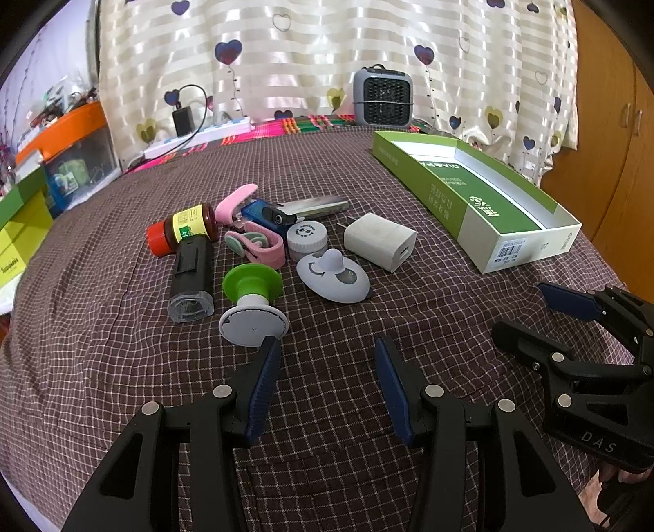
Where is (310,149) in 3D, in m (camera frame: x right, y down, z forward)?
(-0.023, -0.183, 0.328)

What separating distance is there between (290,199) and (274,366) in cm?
16.1

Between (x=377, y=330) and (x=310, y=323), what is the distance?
0.035 m

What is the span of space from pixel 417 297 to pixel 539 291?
0.104 metres

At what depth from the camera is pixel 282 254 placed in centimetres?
15.7

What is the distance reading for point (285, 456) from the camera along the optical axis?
0.083 m

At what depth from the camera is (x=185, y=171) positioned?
30.4 centimetres

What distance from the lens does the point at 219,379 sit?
0.108 m

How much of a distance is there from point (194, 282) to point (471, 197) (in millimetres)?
266

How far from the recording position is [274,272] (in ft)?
0.417

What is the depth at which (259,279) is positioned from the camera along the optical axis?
0.408 ft

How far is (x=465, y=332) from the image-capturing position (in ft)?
0.405

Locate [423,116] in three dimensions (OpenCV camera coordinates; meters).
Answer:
(0.262, -0.431, 0.541)

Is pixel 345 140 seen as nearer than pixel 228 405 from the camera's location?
No

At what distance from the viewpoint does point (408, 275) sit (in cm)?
15.6

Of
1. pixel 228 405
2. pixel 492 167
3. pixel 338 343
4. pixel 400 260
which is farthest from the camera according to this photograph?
pixel 492 167

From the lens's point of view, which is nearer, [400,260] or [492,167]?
[400,260]

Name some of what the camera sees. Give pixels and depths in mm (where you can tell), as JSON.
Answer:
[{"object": "checked cloth", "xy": [327, 389], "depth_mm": 106}, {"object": "curtain", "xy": [327, 49]}]
